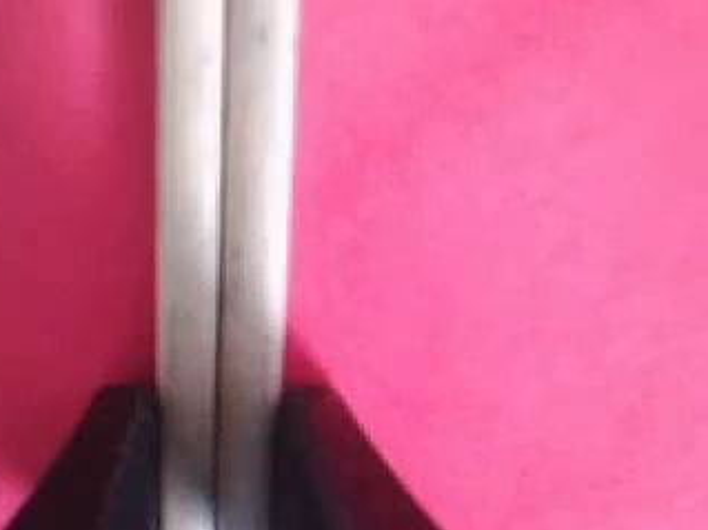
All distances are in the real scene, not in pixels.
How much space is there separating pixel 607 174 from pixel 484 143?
1.4cm

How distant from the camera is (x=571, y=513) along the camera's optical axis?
13.5 centimetres

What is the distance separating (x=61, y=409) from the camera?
11.9cm

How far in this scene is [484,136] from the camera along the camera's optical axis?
0.380 ft

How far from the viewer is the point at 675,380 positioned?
0.13 m

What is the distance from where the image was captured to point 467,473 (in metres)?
0.13

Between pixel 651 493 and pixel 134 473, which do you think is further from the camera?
pixel 651 493

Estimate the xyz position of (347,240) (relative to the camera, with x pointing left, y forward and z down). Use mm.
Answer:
(1, 118, -3)

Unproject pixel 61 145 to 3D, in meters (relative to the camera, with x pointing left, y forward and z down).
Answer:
(0.030, 0.109, -0.012)

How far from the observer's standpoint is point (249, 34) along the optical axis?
0.338ft

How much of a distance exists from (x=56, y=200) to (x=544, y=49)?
0.172 feet

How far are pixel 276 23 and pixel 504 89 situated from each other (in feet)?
0.09

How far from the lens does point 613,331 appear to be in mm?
127

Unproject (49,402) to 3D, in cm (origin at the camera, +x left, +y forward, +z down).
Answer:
(3.3, 11.9, 1.5)

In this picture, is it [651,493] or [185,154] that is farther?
[651,493]

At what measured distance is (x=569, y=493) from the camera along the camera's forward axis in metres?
0.13

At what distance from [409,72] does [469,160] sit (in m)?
0.01

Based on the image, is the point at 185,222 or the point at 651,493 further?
the point at 651,493

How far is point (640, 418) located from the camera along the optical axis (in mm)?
131

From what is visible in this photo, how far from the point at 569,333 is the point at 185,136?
4.9 centimetres

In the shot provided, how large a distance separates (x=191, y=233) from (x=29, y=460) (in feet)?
0.11
